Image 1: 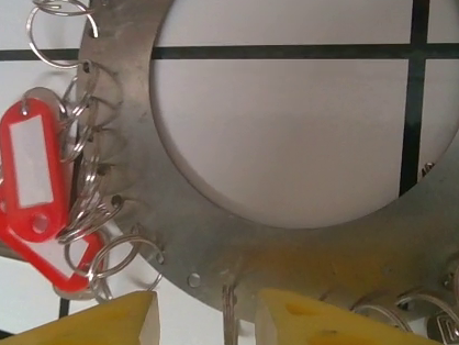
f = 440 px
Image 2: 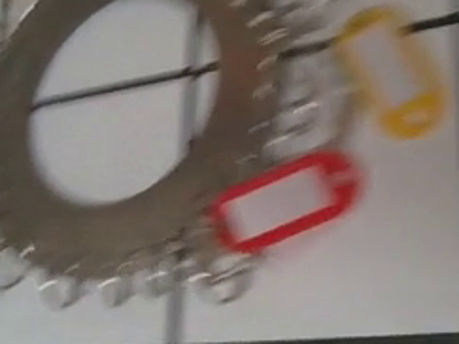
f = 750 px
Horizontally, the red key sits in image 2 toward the right.
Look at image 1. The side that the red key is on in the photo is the left.
